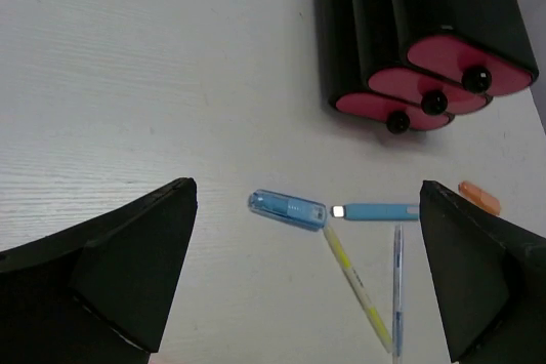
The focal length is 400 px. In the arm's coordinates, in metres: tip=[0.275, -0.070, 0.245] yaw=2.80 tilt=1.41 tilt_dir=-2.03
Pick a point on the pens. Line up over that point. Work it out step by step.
Pens: at (356, 283)
Spot straight below the gripper: (144, 274)
Offset right in the image: about 0.213 m
Offset up in the image: about 0.012 m, after correcting for the viewing angle (in raw pixels, the point is below the landing spot)
Image right, in the arm's axes = (cos(yaw), sin(yaw)) = (cos(2.80), sin(2.80)) = (-0.942, 0.335)
Image up, in the arm's axes = (-sin(yaw), cos(yaw)) = (-0.335, -0.942)
Move = offset right * image right + offset up * image up = 0.213 * (-0.942, 0.335) + 0.012 * (-0.335, -0.942) = (-0.205, 0.060) m
Goal = tip + move = (0.275, -0.070) + (-0.205, 0.060) = (0.070, -0.010) m
Length of the move = sqrt((-0.205)^2 + 0.060^2) = 0.214 m
Lined up to begin with (within 0.02 m)? 0.214 >= 0.02, so no
